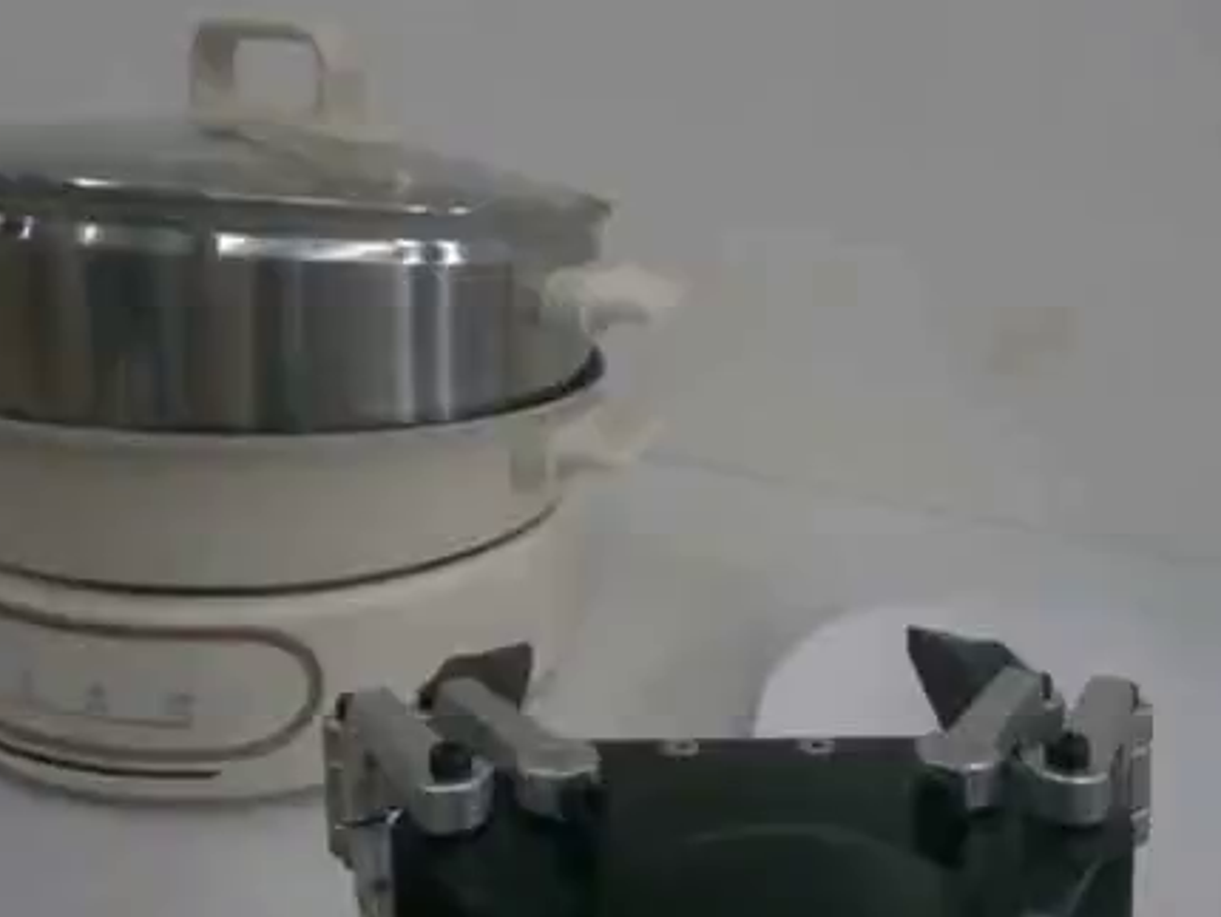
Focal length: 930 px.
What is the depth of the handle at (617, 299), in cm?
36.0
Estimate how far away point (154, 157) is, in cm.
31.8
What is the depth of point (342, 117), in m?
0.373
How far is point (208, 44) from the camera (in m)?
0.389
